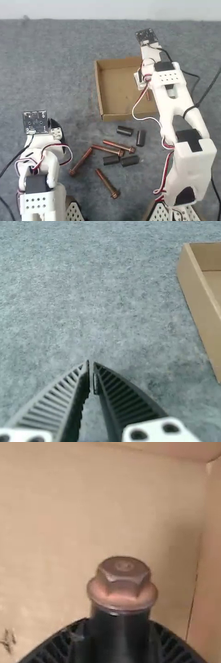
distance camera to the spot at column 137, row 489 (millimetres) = 169
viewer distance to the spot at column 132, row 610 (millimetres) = 107
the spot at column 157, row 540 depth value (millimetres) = 166
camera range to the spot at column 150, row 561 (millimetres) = 166
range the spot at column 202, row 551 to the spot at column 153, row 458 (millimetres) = 49
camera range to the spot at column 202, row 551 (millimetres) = 164
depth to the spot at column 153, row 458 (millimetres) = 171
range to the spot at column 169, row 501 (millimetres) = 168
